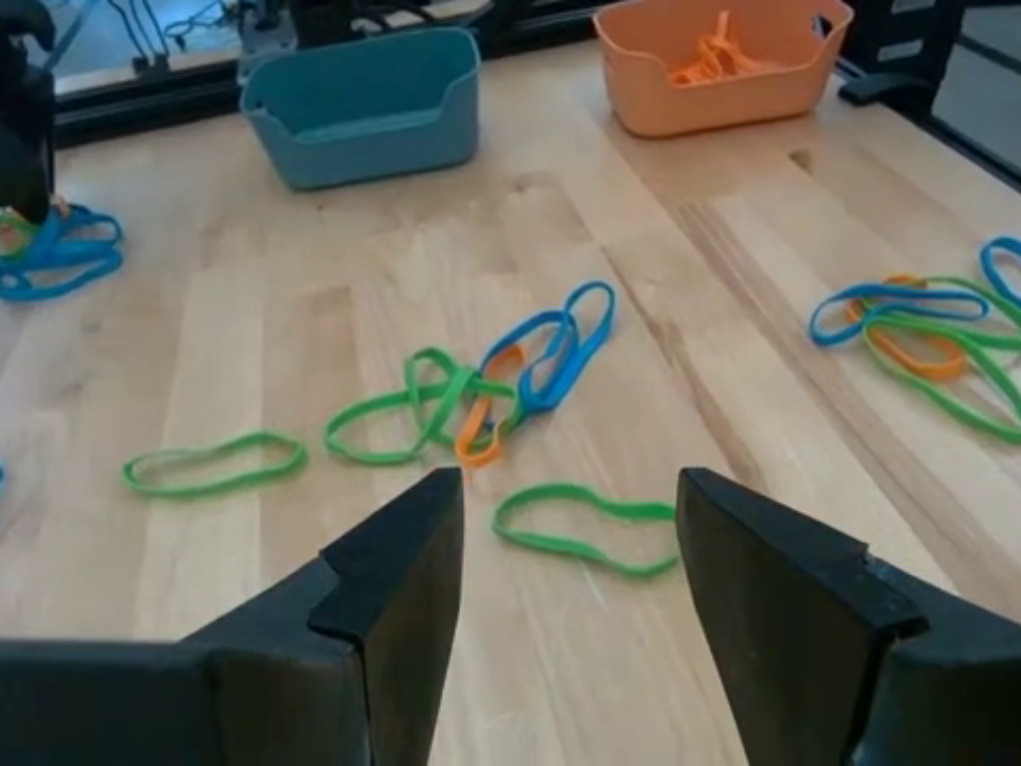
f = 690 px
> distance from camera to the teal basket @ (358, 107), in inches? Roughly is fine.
roughly 20in
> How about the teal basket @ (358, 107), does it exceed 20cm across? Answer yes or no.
no
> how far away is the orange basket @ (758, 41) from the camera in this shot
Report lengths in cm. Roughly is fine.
roughly 50cm
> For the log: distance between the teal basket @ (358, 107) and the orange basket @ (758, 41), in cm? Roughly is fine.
roughly 30cm
